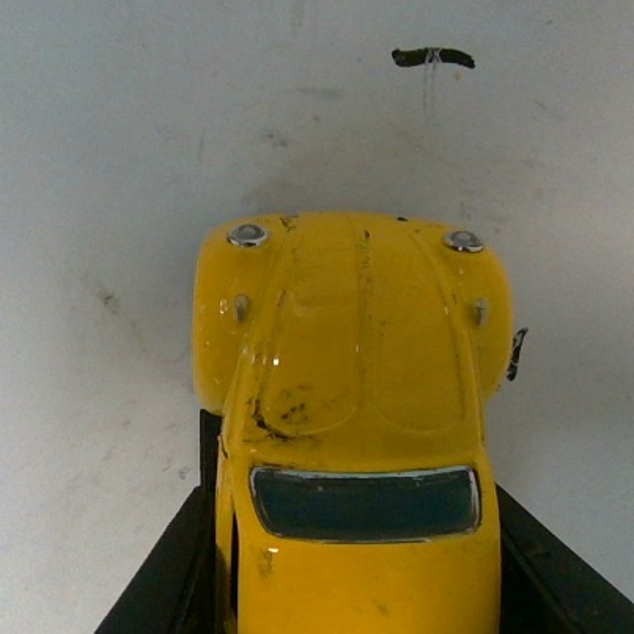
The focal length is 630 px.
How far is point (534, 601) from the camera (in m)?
0.07
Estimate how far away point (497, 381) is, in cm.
8.6
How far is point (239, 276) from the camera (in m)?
0.08
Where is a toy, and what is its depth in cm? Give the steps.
Pixel: (353, 343)
Endpoints: (217, 471), (490, 471)
Size in the image = 490 - 217 = 273 px
Actual size ≈ 3.3 cm
Distance = focal length · actual size / size in the image = 630 · 3.3 / 273 = 7.6 cm
